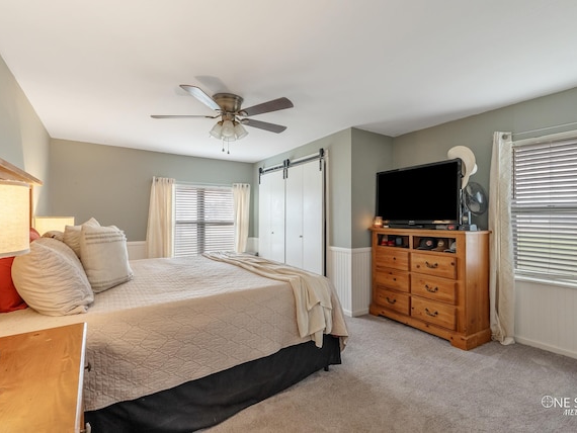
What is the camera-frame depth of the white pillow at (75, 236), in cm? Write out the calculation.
Edge pixels: (95, 218), (73, 251)
Actual span across the view ≈ 26.1 cm
Span in pixels = sqrt((95 - 73)^2 + (251 - 218)^2) = 40 px
Focal length ≈ 290 px
Depth = focal length * actual span / span in pixels = 290 * 26.1 / 40 = 189.2 cm
